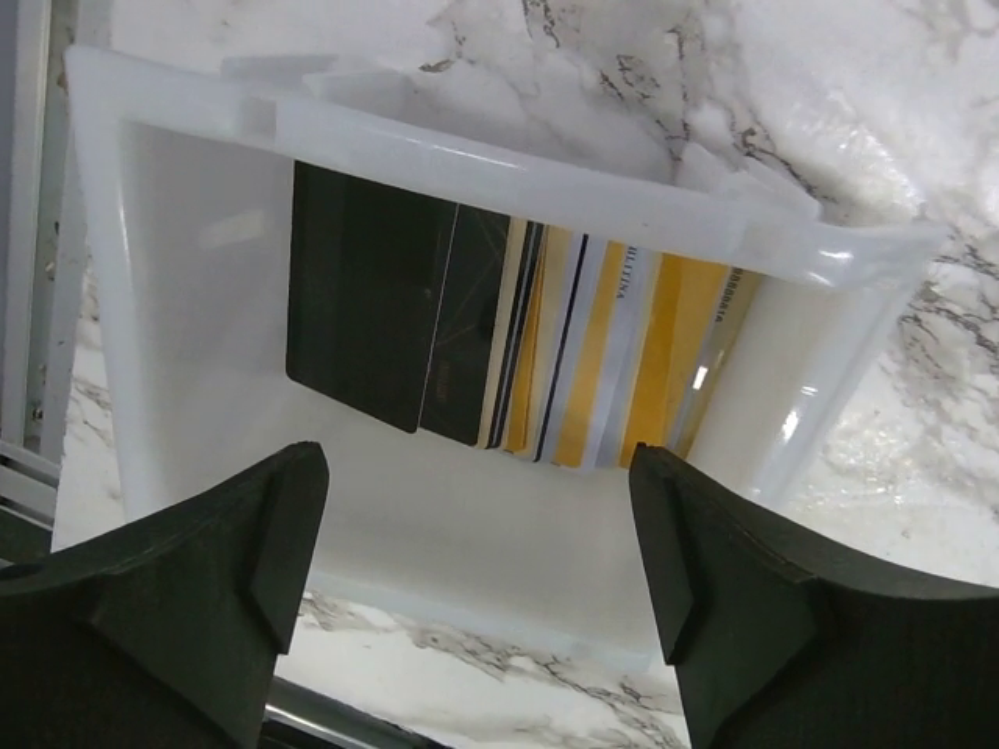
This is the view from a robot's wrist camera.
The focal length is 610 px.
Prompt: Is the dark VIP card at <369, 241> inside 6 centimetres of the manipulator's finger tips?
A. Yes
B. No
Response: B

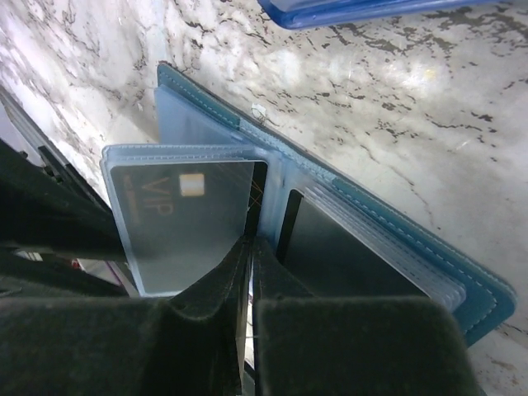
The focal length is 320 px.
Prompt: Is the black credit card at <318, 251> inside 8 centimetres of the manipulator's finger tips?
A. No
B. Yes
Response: B

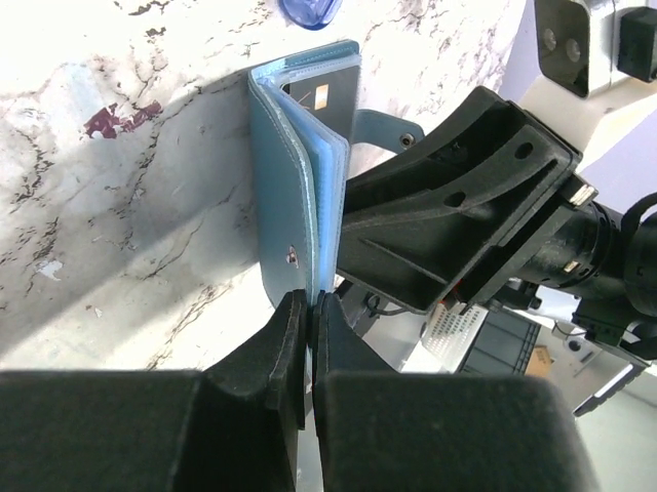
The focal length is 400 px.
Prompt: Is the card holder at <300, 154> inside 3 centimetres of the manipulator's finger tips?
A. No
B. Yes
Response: A

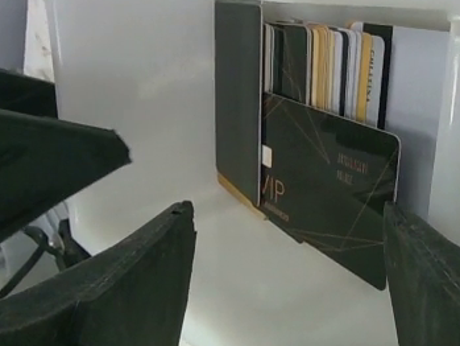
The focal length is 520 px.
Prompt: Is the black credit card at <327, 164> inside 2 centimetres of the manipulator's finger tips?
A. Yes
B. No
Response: B

